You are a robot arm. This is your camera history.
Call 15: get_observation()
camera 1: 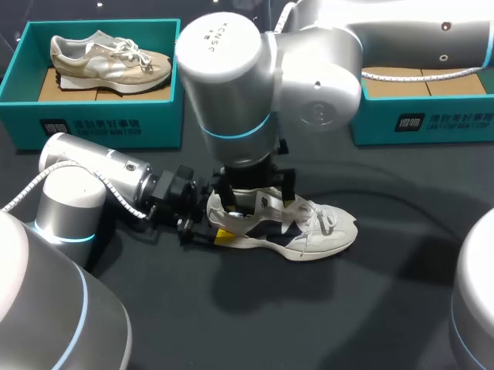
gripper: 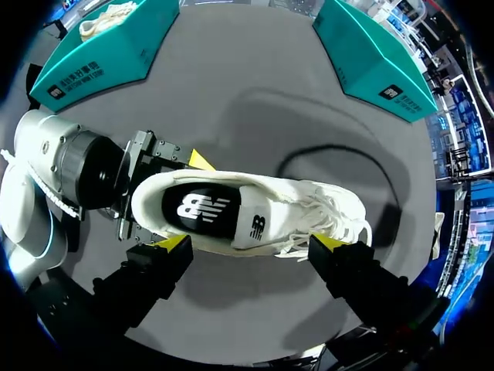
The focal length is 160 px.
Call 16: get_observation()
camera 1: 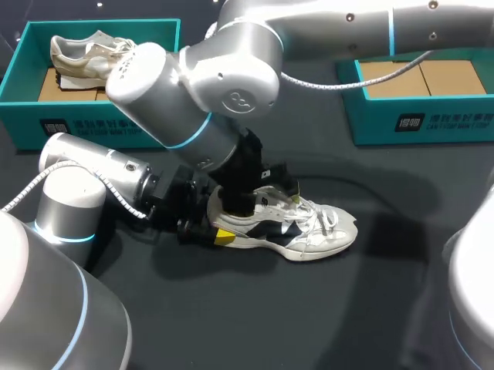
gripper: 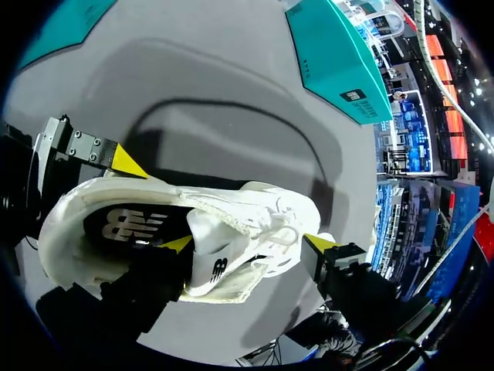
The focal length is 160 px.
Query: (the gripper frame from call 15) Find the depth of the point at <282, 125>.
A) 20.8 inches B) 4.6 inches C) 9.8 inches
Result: C
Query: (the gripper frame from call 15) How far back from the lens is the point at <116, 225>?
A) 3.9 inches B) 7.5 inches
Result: B
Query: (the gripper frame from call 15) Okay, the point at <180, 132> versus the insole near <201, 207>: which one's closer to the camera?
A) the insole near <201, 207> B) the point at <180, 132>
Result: A
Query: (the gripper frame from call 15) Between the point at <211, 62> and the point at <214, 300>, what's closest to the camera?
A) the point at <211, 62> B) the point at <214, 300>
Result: B
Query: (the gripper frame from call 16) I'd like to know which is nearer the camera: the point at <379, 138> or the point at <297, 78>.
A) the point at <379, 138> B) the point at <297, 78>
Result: B
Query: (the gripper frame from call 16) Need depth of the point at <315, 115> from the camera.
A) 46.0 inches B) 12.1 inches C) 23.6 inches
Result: B
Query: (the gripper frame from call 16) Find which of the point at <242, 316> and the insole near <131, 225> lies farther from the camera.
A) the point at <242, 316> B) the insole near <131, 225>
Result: A
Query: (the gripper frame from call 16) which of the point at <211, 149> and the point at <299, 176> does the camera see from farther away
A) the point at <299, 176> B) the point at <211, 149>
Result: A
